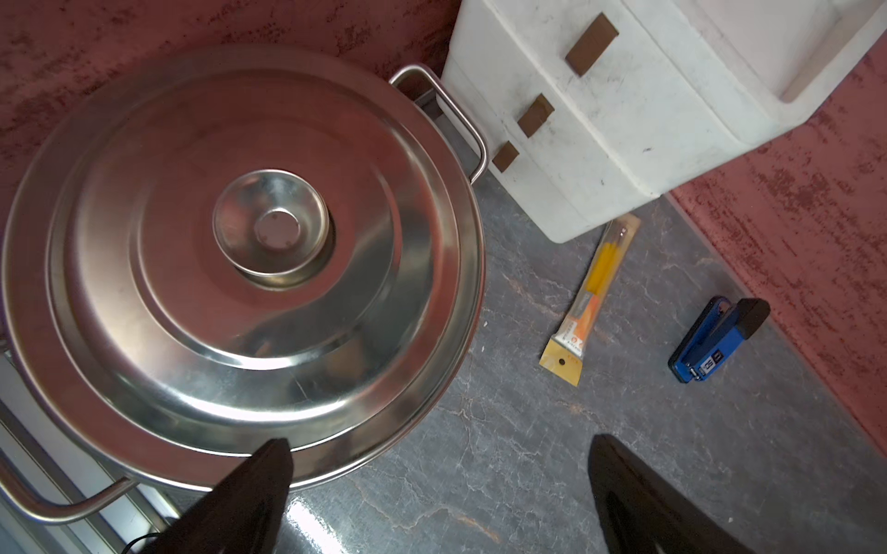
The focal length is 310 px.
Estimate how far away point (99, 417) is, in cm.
15.7
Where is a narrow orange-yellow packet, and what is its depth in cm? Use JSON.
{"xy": [565, 351], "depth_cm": 40.0}
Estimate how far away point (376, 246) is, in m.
0.199
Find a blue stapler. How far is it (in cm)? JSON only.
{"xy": [725, 326], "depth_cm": 43.4}
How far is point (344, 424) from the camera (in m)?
0.182
